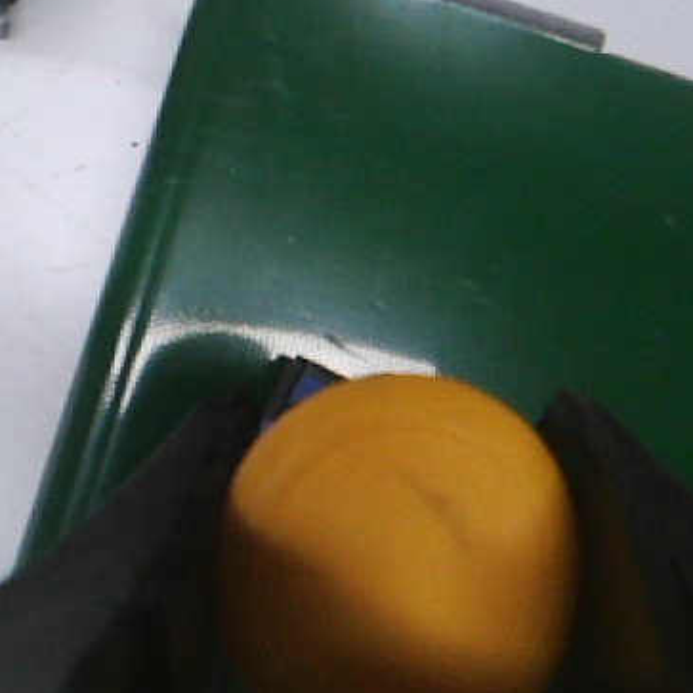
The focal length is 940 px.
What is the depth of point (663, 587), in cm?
7.3
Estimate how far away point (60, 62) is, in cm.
23.9
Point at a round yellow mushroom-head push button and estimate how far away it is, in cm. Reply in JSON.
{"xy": [401, 539], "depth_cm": 9.3}
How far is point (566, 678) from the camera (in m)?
0.099
